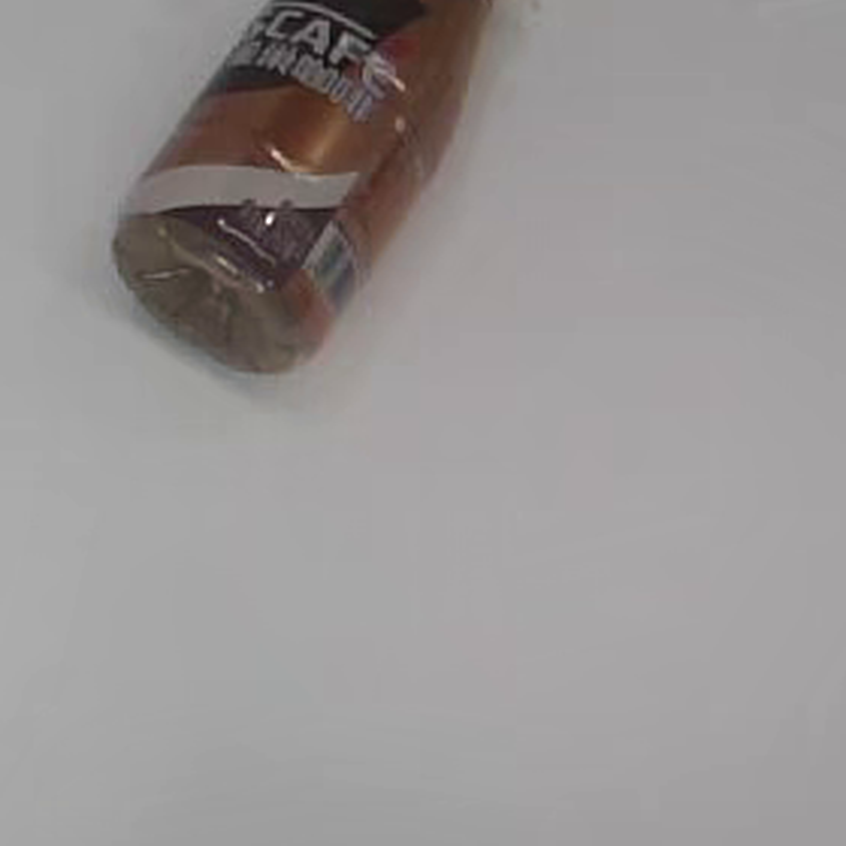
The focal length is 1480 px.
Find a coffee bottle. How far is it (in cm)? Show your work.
Location: (309, 119)
Edges: (230, 52), (425, 184)
Size in pixels = sqrt((425 - 230)^2 + (184 - 52)^2) = 235 px
True size ≈ 5.7 cm
Depth = focal length * true size / size in pixels = 1480 * 5.7 / 235 = 35.9 cm
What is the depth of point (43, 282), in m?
0.388
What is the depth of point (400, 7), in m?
0.358
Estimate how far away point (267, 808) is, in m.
0.366
